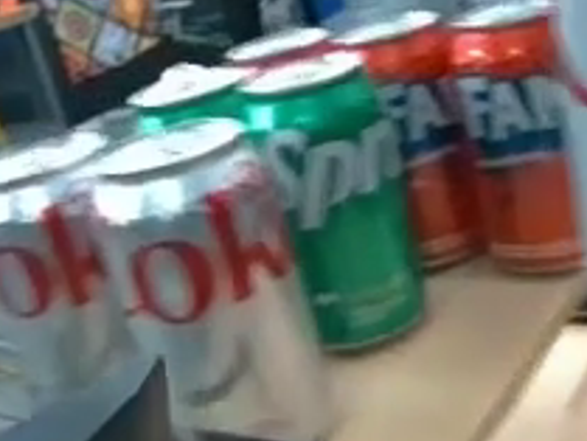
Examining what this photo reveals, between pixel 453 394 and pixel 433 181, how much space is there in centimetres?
12.5

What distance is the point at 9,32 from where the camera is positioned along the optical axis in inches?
169.27

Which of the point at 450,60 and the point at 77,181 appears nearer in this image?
the point at 77,181

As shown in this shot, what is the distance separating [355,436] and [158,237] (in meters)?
0.110

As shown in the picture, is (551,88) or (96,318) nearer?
(96,318)

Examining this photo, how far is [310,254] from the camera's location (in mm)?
386

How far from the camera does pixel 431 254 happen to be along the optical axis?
0.456 meters

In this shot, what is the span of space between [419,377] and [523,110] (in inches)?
4.93

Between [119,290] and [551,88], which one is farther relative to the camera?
[551,88]

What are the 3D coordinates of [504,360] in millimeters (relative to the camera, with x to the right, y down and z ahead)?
(86, 57, 366)

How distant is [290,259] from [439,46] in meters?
0.153

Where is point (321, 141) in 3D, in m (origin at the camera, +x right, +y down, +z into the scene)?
(0.012, -0.031, 0.366)

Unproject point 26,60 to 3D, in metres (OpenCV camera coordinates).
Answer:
(-1.249, -0.752, 4.347)

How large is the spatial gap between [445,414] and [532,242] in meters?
0.114

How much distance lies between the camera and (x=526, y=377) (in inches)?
14.27

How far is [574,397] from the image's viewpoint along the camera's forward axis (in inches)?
22.83

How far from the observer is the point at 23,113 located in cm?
444.9

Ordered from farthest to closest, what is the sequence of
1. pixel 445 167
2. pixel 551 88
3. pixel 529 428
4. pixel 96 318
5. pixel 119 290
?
pixel 529 428 → pixel 445 167 → pixel 551 88 → pixel 96 318 → pixel 119 290

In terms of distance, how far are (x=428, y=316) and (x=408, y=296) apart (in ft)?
0.080

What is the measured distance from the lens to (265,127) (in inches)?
14.71

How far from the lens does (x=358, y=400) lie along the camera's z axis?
0.365 m

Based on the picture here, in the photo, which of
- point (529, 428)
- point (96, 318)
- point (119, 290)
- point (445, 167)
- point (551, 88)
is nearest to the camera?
point (119, 290)

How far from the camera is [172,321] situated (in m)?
0.313
